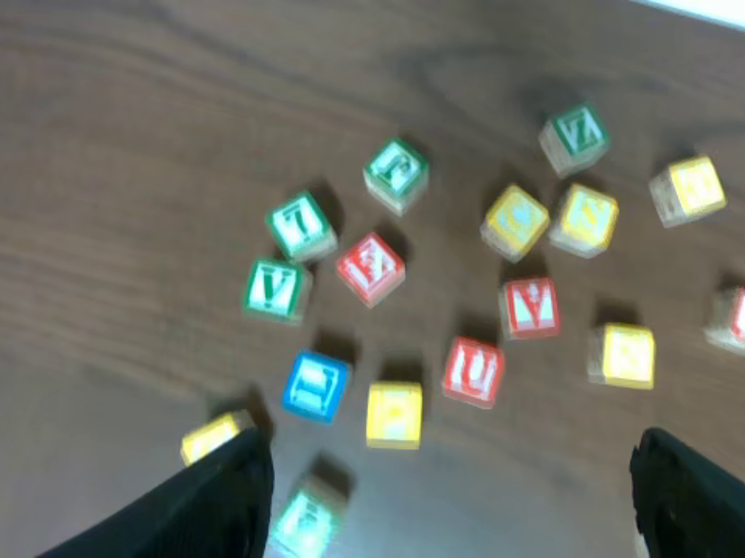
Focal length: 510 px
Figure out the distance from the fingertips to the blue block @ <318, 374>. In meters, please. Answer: 0.204 m
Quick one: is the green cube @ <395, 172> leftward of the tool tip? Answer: Yes
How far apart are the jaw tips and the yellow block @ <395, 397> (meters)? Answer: 0.197 m
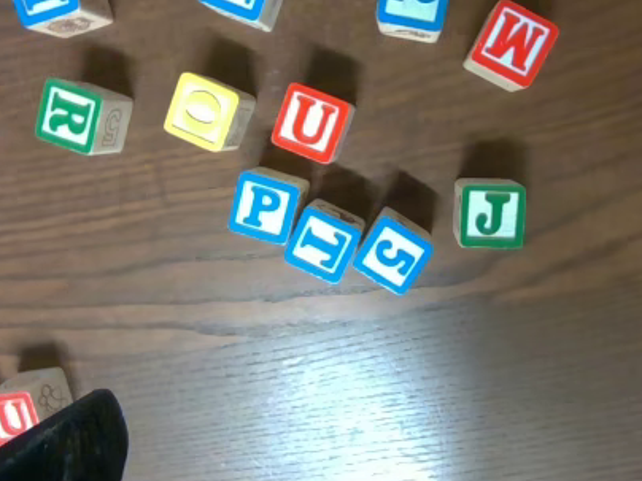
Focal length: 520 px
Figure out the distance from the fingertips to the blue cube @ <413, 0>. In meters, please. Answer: 0.191 m
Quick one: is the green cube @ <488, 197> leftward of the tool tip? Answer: No
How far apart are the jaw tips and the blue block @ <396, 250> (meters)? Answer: 0.157 m
